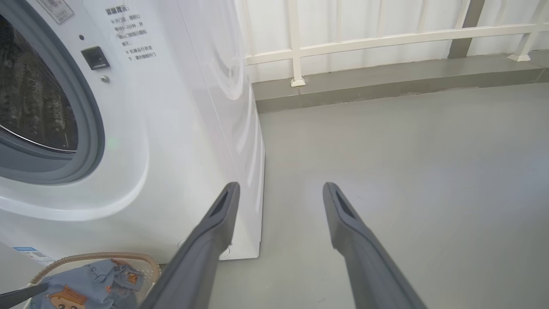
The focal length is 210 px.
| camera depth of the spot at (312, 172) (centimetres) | 67.5 |
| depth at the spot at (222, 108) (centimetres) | 32.3 |
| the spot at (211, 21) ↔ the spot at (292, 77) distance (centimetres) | 80.5 |
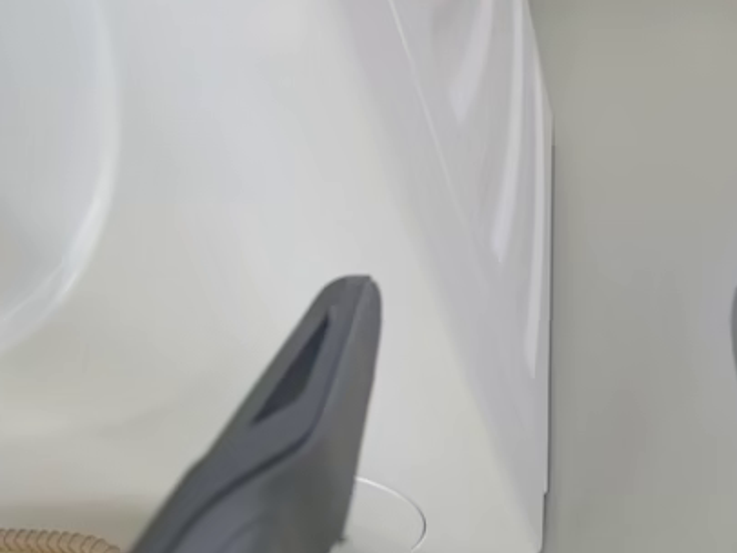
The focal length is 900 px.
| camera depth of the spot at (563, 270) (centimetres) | 65.4 |
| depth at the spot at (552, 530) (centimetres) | 52.5 |
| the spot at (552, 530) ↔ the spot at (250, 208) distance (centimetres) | 30.0 |
